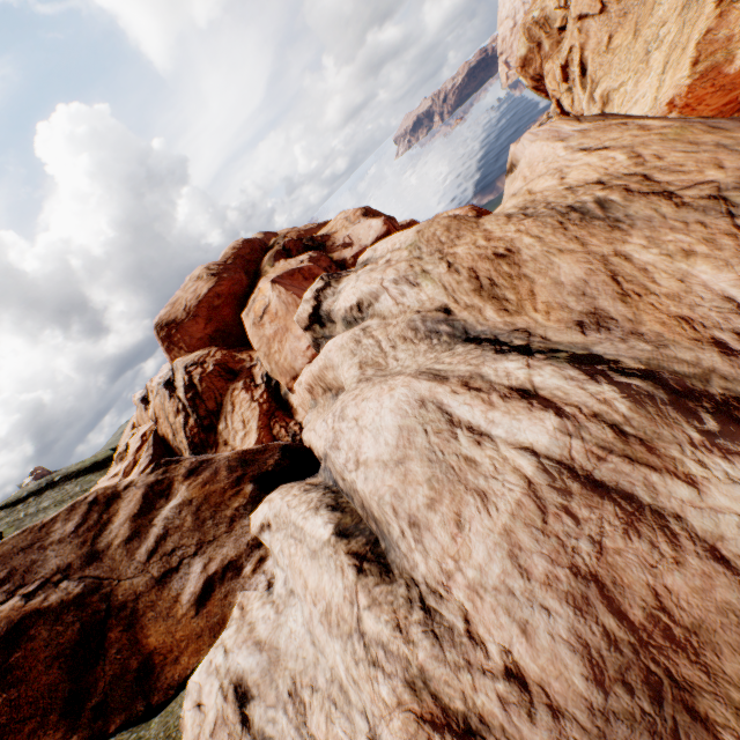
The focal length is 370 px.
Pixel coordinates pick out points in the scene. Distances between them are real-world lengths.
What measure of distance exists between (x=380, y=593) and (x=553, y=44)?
56.1m

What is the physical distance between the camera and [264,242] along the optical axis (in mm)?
54531

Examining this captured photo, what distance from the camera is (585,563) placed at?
213 cm

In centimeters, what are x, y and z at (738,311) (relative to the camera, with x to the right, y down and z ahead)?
(260, -41, 261)

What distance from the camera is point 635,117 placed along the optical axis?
4734 millimetres

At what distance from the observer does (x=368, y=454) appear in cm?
309

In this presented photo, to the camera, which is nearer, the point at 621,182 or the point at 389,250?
the point at 621,182

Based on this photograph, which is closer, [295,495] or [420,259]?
[295,495]

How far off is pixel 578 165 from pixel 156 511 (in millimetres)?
6997

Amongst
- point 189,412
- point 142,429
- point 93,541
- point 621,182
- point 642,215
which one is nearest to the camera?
point 642,215

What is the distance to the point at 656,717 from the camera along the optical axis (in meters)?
1.85

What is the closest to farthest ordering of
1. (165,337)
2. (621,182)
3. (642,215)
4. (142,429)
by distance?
(642,215)
(621,182)
(165,337)
(142,429)

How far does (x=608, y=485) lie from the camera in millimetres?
2270

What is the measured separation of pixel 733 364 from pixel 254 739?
4.25 meters

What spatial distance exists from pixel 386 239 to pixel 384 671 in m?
5.19

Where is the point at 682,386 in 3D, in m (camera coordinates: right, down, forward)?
(2.07, 0.11, 2.45)

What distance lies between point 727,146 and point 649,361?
2.66 meters

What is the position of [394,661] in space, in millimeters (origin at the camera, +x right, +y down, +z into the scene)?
(156, 1826, 2314)

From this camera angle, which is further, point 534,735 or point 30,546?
point 30,546

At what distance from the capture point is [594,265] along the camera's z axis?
330cm

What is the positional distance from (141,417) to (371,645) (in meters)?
58.7

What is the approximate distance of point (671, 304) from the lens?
9.34ft

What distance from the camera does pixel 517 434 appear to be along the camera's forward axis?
2590 millimetres
